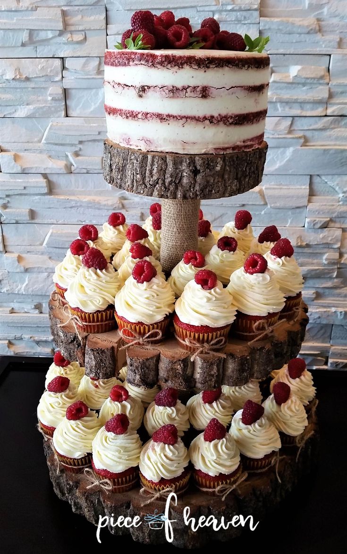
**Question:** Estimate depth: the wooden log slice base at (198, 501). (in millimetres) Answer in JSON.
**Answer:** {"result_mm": 970}

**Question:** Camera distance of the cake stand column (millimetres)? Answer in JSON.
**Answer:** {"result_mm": 986}

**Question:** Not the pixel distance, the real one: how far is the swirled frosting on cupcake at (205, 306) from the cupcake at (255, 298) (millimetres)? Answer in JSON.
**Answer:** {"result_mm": 67}

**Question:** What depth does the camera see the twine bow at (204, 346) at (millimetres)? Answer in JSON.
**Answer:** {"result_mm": 893}

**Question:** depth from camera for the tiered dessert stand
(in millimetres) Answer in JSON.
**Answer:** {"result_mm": 882}

